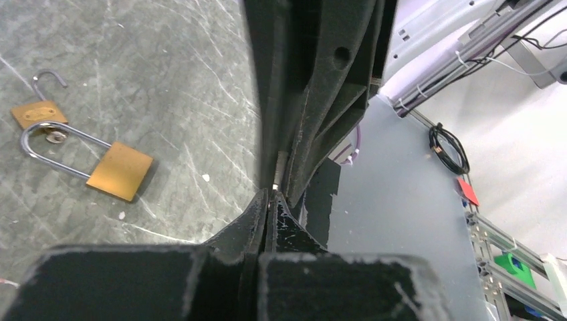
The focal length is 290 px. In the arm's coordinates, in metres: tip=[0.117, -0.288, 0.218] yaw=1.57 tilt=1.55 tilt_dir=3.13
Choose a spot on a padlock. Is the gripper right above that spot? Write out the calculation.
Padlock: pixel (117, 176)
Spot straight below the gripper: (175, 285)
Gap right in the picture: about -0.086 m
Gap up in the picture: about 0.090 m
Picture right, in the arm's axes = (cos(yaw), sin(yaw)) = (cos(1.57), sin(1.57)) = (0.001, 1.000)
Picture up, in the arm's axes = (-sin(yaw), cos(yaw)) = (-1.000, 0.001)
Move = gap right * picture right + gap up * picture up = -0.086 * (0.001, 1.000) + 0.090 * (-1.000, 0.001) = (-0.090, -0.086) m
New position = tip + move = (0.117, -0.288) + (-0.090, -0.086) = (0.027, -0.374) m
Length of the move = sqrt((-0.090)^2 + (-0.086)^2) = 0.124 m
Lined up (within 0.02 m)? 0.124 >= 0.02, so no
